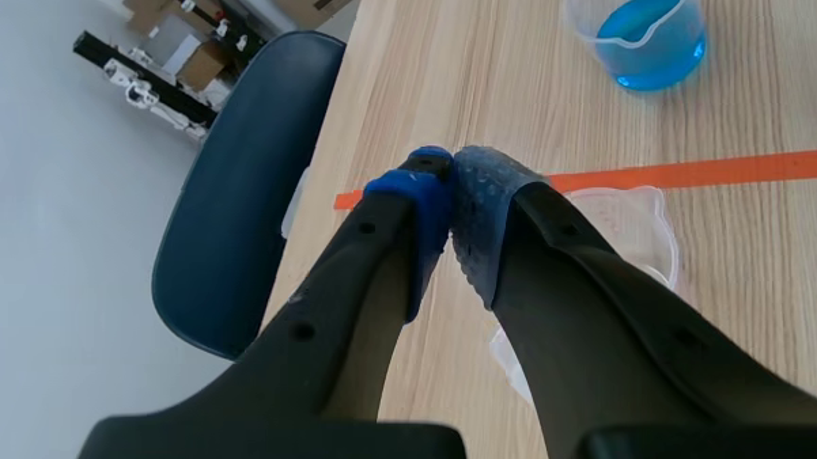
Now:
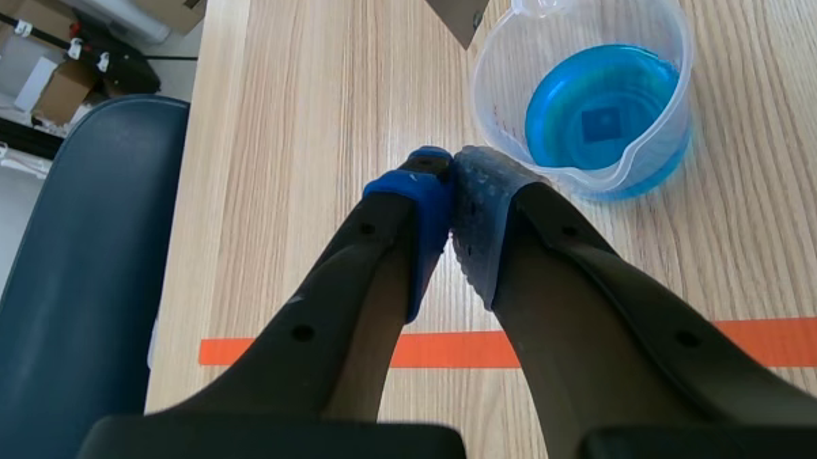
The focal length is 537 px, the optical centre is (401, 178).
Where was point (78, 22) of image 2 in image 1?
[222, 10]
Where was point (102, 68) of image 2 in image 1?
[240, 48]
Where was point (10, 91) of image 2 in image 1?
[158, 60]
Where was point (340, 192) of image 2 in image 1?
[457, 99]
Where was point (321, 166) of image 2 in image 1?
[446, 80]
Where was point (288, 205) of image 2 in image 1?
[417, 106]
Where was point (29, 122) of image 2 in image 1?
[174, 84]
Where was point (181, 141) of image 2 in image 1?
[337, 68]
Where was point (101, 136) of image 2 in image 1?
[283, 55]
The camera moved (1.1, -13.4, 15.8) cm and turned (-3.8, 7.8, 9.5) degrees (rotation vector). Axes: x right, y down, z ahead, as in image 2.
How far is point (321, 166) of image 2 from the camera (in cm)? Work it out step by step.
Match in image 1: (446, 80)
Lens distortion: small
Without the rotation = (446, 80) rotated by (3.8, -7.8, -9.5) degrees = (353, 43)
Disparity in y = 43 - 166 = -123 px
Pixels from centre = 43 - 178 = -135 px
Depth = (focal length * move down - pixels from centre * move ahead) / disparity = (537 * (-13.4) - (-135) * 15.8) / (-123) = (-7195.8 - (-2133)) / (-123) = -5062.8 / (-123) = 41.2 cm
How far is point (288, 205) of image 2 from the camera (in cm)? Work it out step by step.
Match in image 1: (417, 106)
Lens distortion: small
Without the rotation = (417, 106) rotated by (3.8, -7.8, -9.5) degrees = (328, 73)
Disparity in y = 73 - 205 = -132 px
Pixels from centre = 73 - 178 = -105 px
Depth = (focal length * move down - pixels from centre * move ahead) / disparity = (537 * (-13.4) - (-105) * 15.8) / (-132) = (-7195.8 - (-1659)) / (-132) = -5536.8 / (-132) = 41.9 cm
